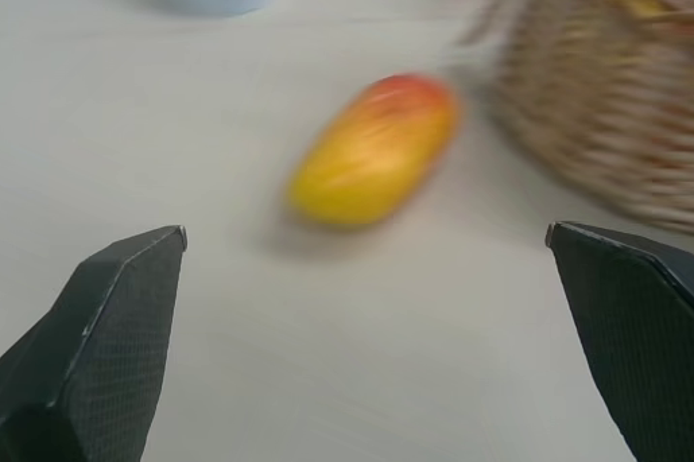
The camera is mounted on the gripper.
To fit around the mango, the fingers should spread 0.052 m.
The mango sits 0.239 m from the camera.
